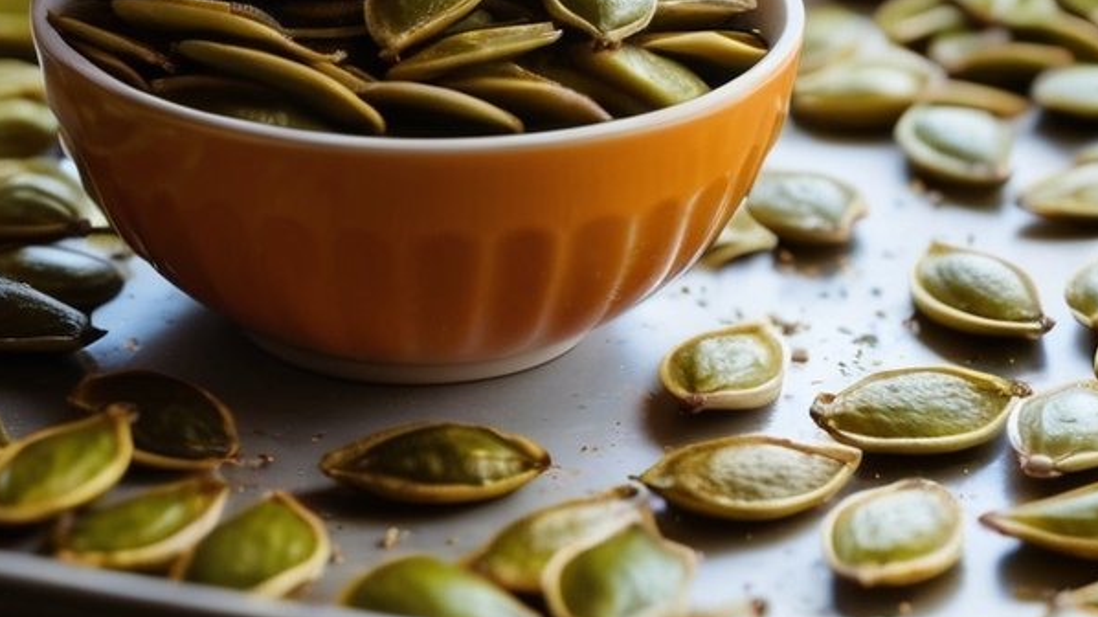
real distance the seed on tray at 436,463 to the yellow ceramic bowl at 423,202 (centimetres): 3.4
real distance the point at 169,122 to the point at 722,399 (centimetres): 8.6
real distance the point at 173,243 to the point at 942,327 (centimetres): 11.5
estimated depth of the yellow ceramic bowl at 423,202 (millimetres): 477
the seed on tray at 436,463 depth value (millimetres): 477
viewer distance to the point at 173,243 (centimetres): 49.9
